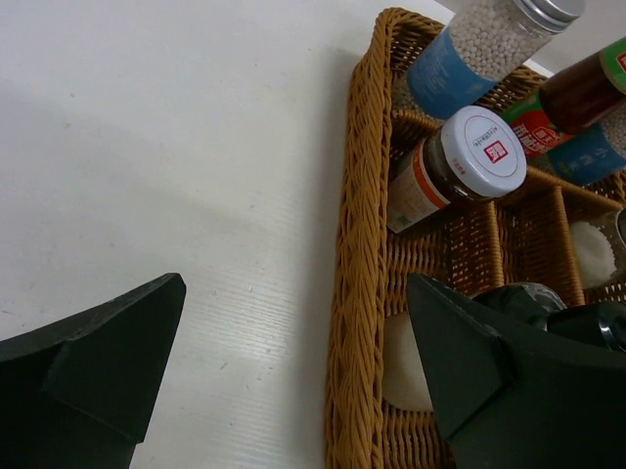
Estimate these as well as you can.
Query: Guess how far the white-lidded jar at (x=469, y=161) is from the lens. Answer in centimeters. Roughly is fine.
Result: 22 centimeters
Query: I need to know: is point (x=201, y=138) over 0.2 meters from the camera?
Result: Yes
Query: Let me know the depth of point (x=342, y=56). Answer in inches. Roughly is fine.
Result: 15 inches
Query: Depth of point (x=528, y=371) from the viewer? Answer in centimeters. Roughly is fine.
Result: 7 centimeters
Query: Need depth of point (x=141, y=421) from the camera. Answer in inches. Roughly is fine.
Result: 4 inches
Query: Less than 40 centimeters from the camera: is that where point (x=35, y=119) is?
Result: Yes
